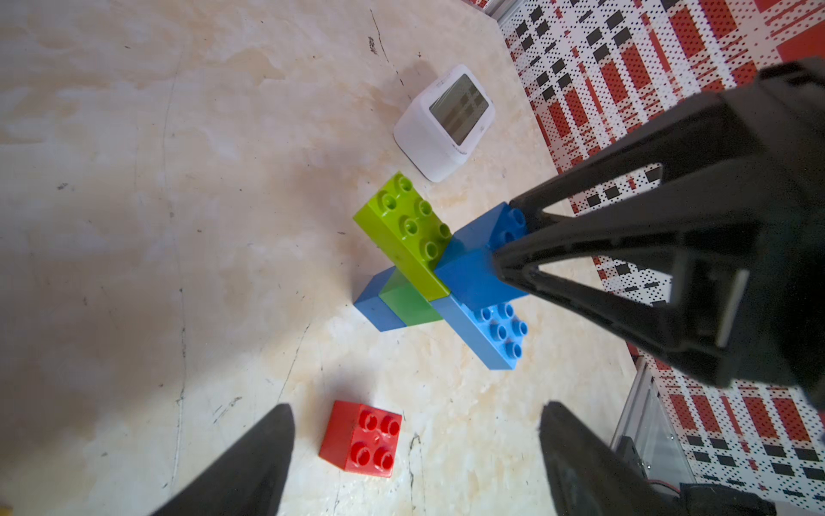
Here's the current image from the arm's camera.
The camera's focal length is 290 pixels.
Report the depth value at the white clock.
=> Close to 297 mm.
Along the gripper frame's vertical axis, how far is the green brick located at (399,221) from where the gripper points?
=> Move 35 mm up.
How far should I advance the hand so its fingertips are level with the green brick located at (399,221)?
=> 78 mm along the approach axis.
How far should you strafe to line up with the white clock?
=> Roughly 33 mm to the right.
